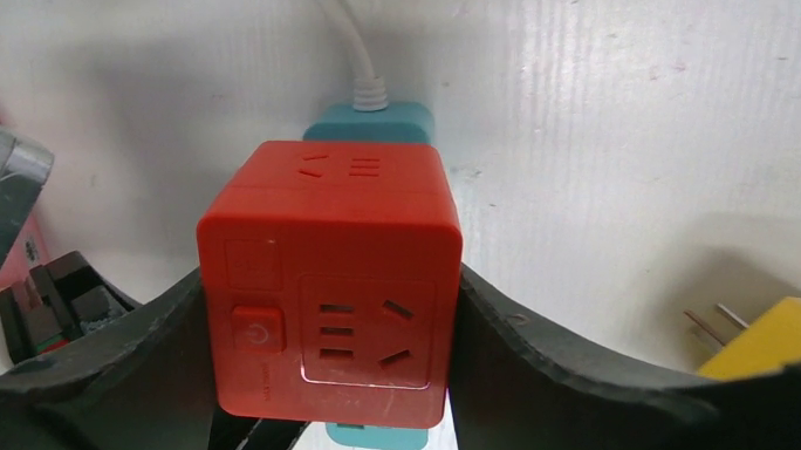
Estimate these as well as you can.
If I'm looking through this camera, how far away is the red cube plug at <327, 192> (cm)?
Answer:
11.8cm.
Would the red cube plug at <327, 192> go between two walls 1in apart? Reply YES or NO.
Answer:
NO.
